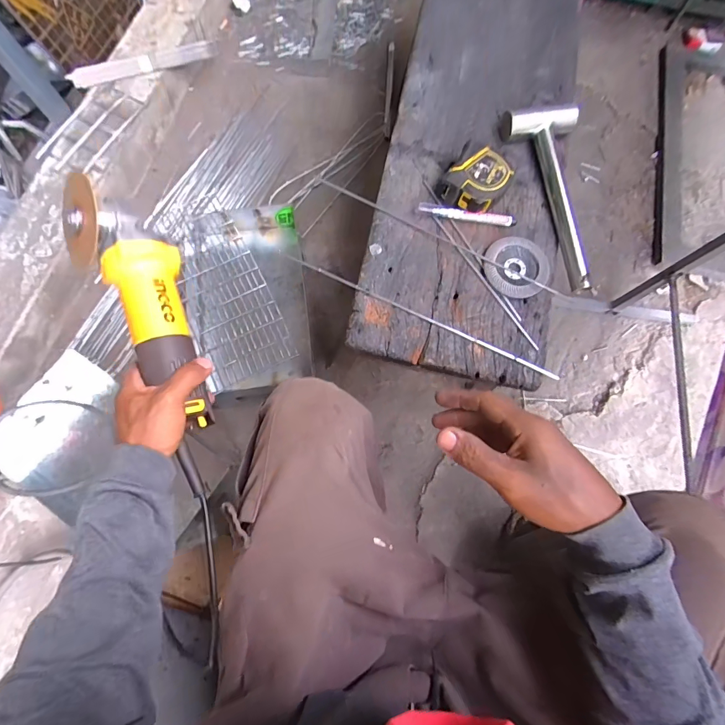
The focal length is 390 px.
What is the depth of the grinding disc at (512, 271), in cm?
50.1
